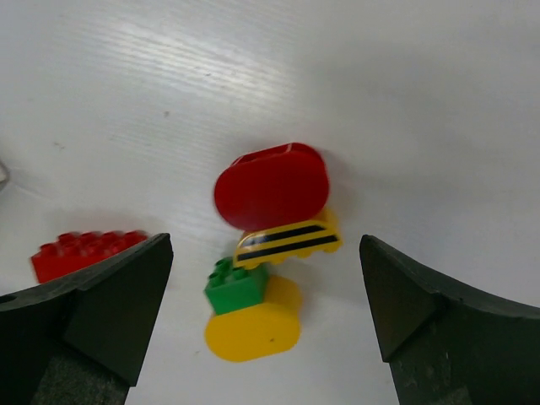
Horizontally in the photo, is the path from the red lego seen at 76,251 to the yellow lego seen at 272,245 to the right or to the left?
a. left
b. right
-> b.
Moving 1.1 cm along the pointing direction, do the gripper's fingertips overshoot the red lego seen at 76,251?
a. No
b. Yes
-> a.
